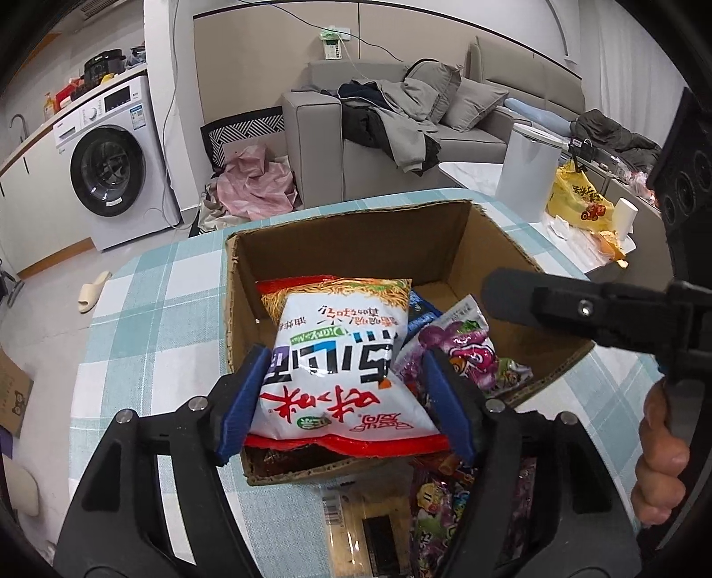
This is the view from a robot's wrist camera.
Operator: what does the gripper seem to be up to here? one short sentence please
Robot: it's moving a bag of snacks into or out of a box.
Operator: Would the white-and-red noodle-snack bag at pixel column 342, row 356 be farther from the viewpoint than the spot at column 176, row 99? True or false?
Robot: false
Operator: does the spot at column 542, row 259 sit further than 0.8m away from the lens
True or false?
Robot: false
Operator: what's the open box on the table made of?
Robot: brown corrugated cardboard
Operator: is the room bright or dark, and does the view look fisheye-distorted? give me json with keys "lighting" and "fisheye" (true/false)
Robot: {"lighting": "bright", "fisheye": true}
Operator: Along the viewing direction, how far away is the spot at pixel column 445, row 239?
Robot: 0.261m
